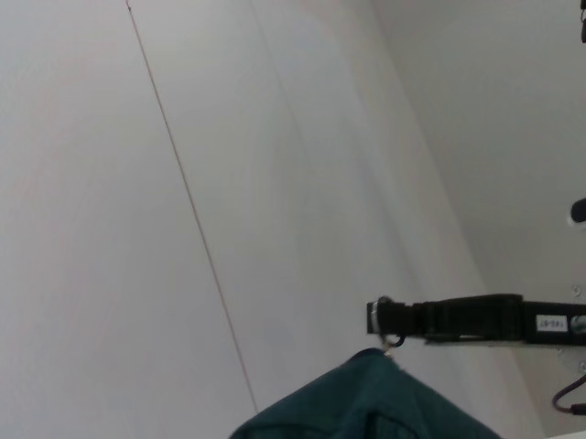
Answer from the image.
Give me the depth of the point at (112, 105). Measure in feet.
Around 2.3ft.
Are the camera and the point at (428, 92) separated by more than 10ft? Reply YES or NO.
NO
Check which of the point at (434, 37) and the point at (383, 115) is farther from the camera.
the point at (434, 37)
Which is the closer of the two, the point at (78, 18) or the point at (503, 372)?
The point at (78, 18), it seems.
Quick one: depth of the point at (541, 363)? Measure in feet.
Depth: 5.3ft.
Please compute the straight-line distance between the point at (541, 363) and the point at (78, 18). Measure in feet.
Around 4.9ft.
